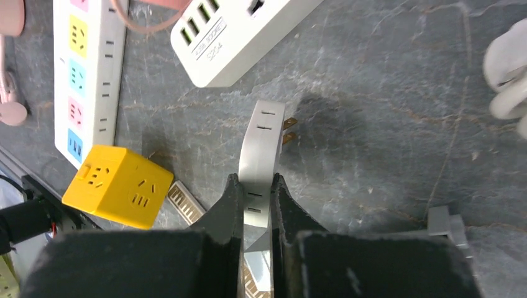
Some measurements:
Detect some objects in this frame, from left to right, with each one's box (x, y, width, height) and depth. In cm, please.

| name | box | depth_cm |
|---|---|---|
| white colorful power strip | [53, 0, 73, 168] | 24.4 |
| yellow cube socket | [62, 145, 111, 84] | 22.2 |
| beige slotted strip | [167, 181, 104, 117] | 26.5 |
| white usb power strip | [171, 0, 152, 88] | 17.0 |
| white cable | [483, 19, 44, 119] | 10.8 |

